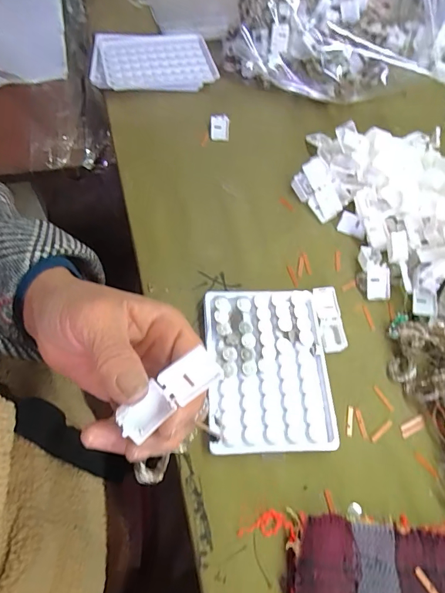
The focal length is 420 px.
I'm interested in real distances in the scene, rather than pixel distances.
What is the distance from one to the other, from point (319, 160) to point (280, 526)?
0.328m

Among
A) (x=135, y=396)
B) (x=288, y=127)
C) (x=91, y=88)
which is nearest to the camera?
(x=135, y=396)

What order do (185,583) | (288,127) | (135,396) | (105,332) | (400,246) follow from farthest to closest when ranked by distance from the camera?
(185,583) > (288,127) > (400,246) > (105,332) > (135,396)

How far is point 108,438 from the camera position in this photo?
21.0 cm

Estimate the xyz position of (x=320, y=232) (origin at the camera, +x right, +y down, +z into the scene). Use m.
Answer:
(0.097, -0.064, 0.412)

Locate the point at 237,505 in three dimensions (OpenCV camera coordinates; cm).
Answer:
(1.0, 14.4, 28.7)

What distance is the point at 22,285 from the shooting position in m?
0.266

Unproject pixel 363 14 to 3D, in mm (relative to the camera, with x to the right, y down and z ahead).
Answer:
(158, -317, 468)

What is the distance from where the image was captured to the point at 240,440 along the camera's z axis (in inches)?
11.85

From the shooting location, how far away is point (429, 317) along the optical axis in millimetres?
355

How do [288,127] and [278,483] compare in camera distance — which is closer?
[278,483]

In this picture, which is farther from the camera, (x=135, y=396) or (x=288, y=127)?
(x=288, y=127)

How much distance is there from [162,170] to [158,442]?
0.997 feet

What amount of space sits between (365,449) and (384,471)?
0.020 metres

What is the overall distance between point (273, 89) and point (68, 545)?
0.510 m

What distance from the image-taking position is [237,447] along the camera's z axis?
0.977 feet

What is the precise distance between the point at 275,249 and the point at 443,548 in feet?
0.856

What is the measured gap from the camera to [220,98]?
48.9 cm

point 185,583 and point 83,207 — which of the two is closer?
point 83,207

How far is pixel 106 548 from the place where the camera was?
14.93 inches

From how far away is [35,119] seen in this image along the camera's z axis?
1.716 feet

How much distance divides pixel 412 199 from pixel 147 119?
29.7cm

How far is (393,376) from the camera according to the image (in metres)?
0.340
